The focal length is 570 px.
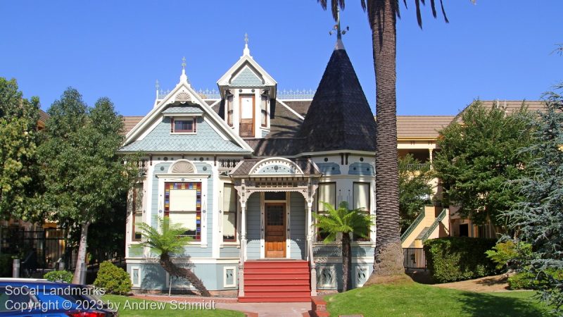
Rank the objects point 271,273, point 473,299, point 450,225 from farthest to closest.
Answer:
point 450,225, point 271,273, point 473,299

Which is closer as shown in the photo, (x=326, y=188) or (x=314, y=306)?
(x=314, y=306)

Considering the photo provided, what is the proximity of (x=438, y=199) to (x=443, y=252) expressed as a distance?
11.8 meters

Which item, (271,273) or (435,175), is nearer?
(271,273)

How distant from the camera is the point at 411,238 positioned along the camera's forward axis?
34.7 metres

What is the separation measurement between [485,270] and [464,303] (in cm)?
1101

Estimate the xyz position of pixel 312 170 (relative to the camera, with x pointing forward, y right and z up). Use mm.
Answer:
(22172, 1196, -481)

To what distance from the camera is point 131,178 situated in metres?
22.9

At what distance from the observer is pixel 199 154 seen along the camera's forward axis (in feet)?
77.4

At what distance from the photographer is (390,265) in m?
16.7

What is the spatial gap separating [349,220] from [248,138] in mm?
6885

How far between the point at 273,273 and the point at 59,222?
9248 mm

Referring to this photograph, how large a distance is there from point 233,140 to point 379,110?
780 cm

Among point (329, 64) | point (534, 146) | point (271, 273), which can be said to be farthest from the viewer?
point (329, 64)

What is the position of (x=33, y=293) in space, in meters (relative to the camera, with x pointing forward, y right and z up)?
(10.54, -4.61, -2.50)

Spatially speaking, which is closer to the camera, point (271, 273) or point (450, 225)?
point (271, 273)

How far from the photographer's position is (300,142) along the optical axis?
24.6 metres

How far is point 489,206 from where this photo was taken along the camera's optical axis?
23844 millimetres

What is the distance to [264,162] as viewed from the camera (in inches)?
872

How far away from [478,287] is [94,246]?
52.1 ft

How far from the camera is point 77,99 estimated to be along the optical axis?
22.9 metres

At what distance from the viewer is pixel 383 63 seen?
58.6ft

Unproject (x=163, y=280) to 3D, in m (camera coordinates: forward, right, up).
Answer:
(22.73, -4.72, -4.89)
